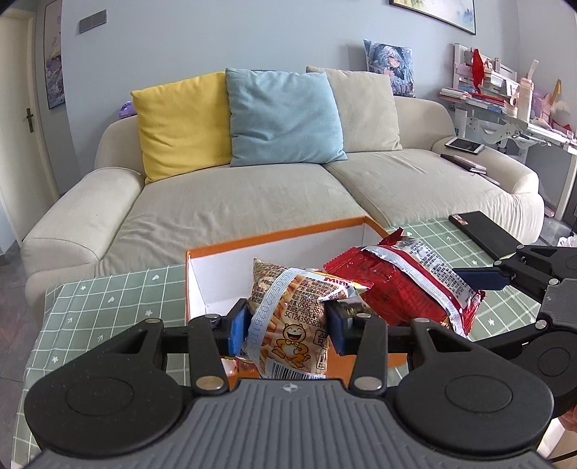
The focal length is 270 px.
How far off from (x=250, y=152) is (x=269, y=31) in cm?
71.4

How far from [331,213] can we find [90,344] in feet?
2.007

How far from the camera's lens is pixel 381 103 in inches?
42.04

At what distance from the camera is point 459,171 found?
3.022ft

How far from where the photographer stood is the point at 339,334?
0.103m

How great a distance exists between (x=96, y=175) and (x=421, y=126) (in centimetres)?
159.0

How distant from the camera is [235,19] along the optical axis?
37.75 inches

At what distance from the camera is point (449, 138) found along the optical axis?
1.272 metres

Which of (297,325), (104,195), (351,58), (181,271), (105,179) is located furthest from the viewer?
(351,58)

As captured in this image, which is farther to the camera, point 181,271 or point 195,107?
point 195,107

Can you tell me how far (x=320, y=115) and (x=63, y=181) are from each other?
2.097 meters

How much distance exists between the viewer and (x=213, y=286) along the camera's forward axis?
408 mm

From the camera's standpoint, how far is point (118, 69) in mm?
929

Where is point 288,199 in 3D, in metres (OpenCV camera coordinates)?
(-0.004, -0.112, 0.730)

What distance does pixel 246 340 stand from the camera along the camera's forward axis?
125mm

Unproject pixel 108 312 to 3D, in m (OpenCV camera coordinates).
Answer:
(-0.334, 0.133, 0.400)

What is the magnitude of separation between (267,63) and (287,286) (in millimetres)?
1349

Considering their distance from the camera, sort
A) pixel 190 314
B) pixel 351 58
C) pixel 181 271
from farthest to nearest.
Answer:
pixel 351 58
pixel 181 271
pixel 190 314

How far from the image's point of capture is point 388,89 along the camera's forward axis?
3.570 feet

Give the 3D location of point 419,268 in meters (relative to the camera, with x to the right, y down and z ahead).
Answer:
(0.095, 0.020, 0.180)

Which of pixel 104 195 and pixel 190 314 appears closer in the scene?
pixel 190 314

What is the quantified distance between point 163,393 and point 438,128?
1675 mm

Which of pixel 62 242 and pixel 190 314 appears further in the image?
pixel 62 242
